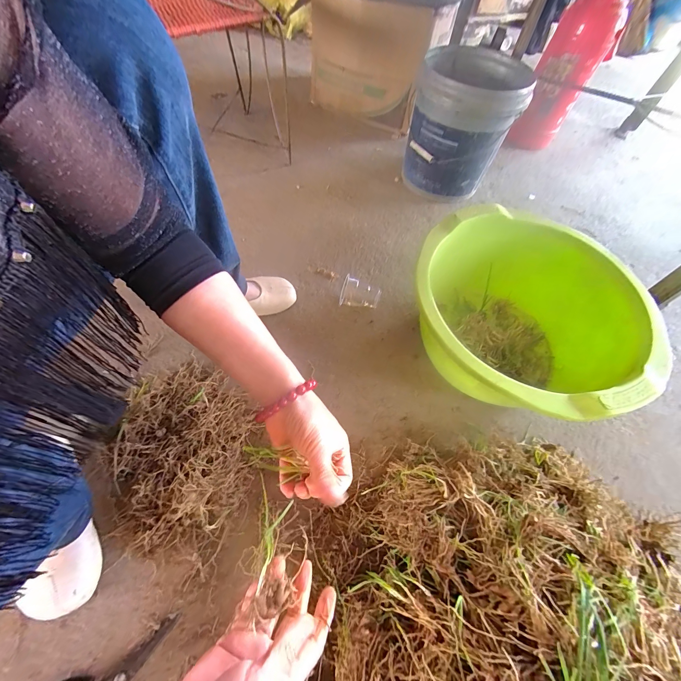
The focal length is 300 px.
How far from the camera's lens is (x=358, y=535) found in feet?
1.438

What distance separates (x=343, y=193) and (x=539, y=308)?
0.575m

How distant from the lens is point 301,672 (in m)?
0.250

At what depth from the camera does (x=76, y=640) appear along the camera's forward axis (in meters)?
0.368

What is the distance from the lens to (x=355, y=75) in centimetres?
93.5

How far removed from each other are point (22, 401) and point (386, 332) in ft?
1.743

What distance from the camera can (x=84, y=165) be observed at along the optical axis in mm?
188

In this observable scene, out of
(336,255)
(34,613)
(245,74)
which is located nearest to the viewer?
(34,613)

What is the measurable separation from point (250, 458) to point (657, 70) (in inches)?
114.10

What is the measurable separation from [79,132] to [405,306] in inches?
22.26

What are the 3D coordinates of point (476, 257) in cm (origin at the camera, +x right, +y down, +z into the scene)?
(28.5, -17.3, 63.4)

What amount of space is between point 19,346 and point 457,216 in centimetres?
57.0

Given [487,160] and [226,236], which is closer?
[226,236]

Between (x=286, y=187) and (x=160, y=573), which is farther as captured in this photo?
(x=286, y=187)

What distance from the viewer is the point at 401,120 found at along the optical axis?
0.973 meters

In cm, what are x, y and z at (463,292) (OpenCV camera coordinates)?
(28.3, -11.1, 69.7)

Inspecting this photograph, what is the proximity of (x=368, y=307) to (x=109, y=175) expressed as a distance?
1.644ft

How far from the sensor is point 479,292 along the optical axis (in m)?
0.683

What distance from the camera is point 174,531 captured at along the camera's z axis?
419 millimetres

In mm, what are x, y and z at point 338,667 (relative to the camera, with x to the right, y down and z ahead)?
(-2, 348, 323)

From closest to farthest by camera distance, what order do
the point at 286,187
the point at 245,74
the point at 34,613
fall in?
the point at 34,613, the point at 286,187, the point at 245,74

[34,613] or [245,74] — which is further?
[245,74]

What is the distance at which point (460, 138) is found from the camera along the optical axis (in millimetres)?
712
